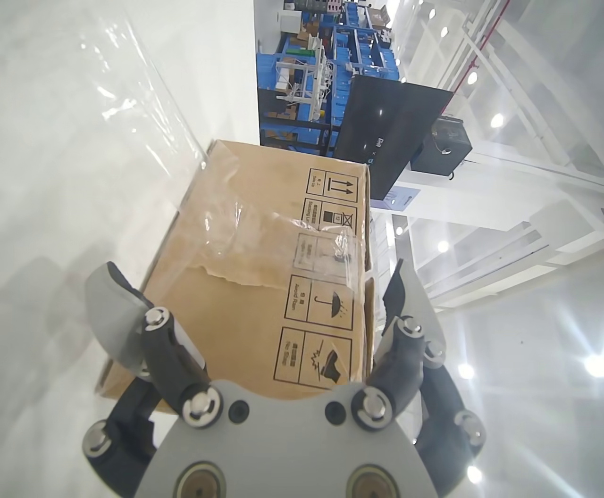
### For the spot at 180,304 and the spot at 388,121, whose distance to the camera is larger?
spot at 388,121

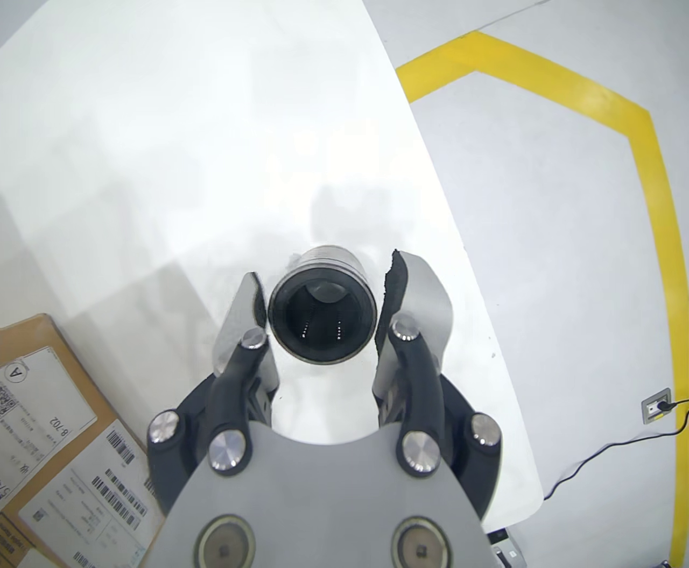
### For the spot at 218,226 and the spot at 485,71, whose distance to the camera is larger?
spot at 485,71

